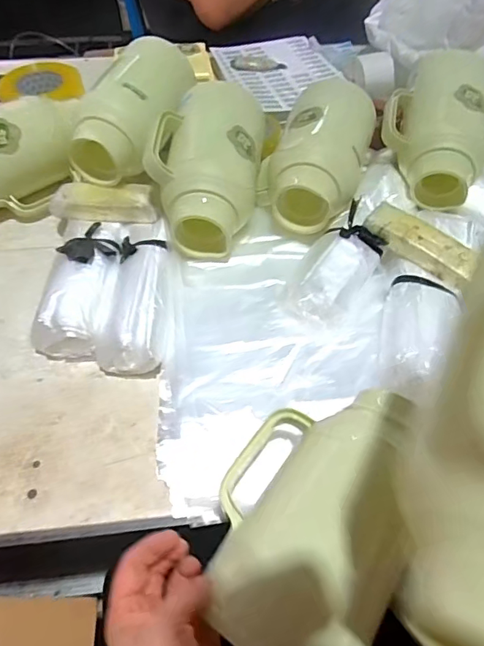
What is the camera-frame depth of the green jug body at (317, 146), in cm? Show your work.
Edge pixels: (358, 86), (282, 228)
Physical size parallel to the image plane: about 24.2 cm
Size in the image = sqrt((358 - 282)^2 + (228 - 86)^2) = 161 px
Focal length: about 480 px
Distance = focal length * physical size / size in the image = 480 * 24.2 / 161 = 72.1 cm
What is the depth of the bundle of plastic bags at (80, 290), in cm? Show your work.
Edge pixels: (97, 223), (58, 360)
Physical size parallel to the image plane: about 18.9 cm
Size in the image = sqrt((97 - 58)^2 + (360 - 223)^2) = 142 px
Distance = focal length * physical size / size in the image = 480 * 18.9 / 142 = 63.9 cm
